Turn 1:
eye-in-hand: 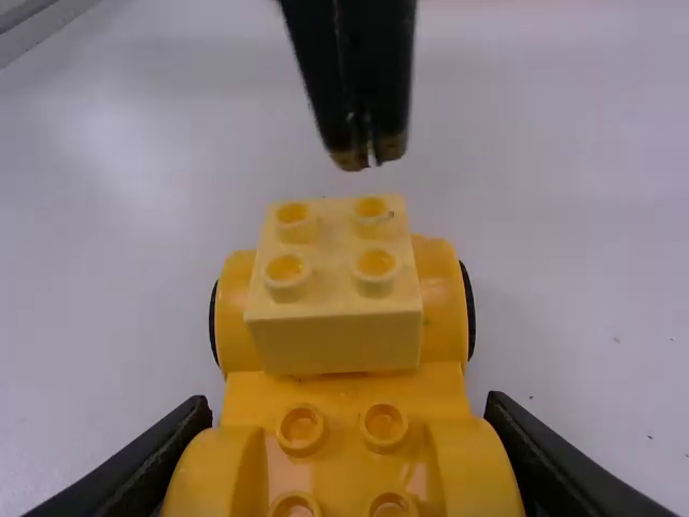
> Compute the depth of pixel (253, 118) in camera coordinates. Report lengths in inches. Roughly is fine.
9 in
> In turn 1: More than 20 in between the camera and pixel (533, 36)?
nope
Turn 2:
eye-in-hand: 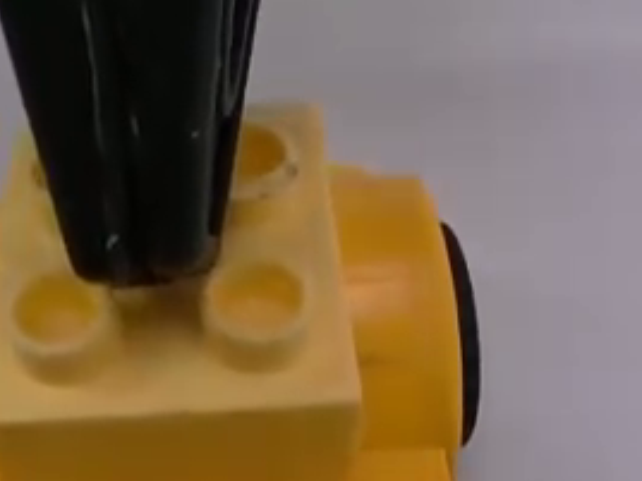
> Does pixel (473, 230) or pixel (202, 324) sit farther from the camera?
pixel (473, 230)
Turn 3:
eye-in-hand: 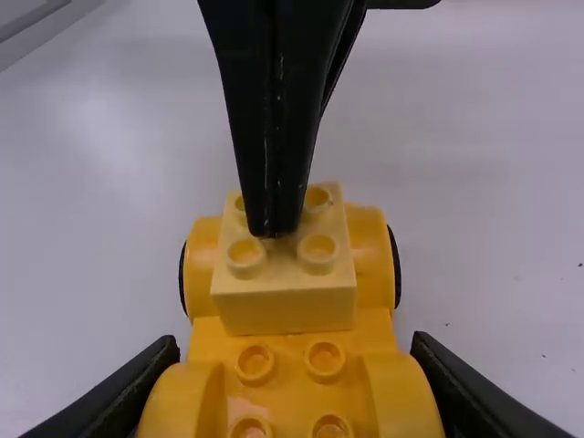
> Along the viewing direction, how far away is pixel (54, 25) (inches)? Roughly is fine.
14 in
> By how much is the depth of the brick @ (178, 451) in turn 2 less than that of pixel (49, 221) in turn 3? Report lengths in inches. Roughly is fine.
3 in
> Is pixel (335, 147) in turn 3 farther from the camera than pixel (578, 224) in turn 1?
yep
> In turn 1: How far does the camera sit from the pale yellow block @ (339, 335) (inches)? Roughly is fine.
3 in
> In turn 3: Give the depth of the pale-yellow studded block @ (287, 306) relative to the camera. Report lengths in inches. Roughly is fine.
3 in
